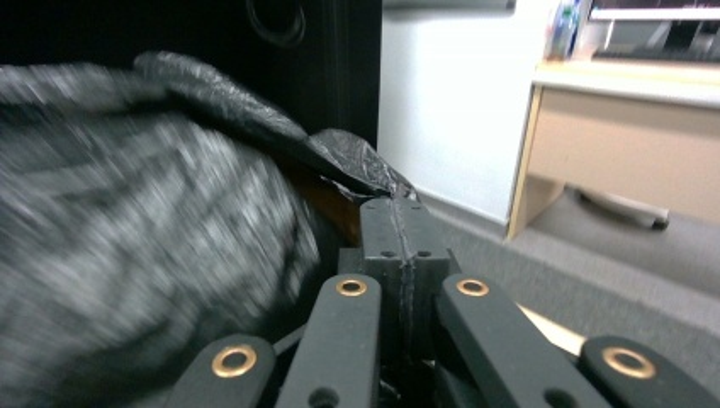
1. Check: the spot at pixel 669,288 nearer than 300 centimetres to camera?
Yes
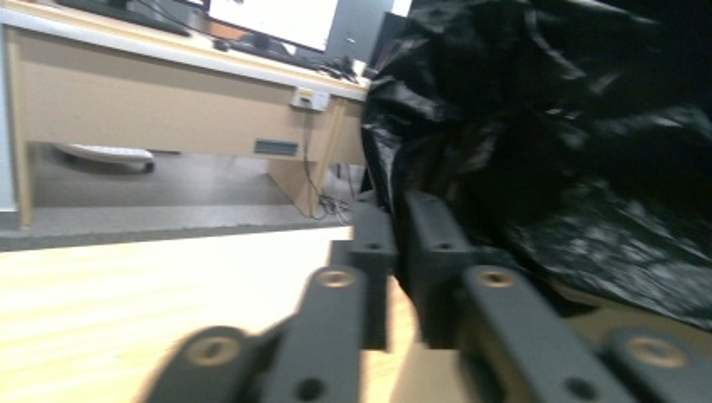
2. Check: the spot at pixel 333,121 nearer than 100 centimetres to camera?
No
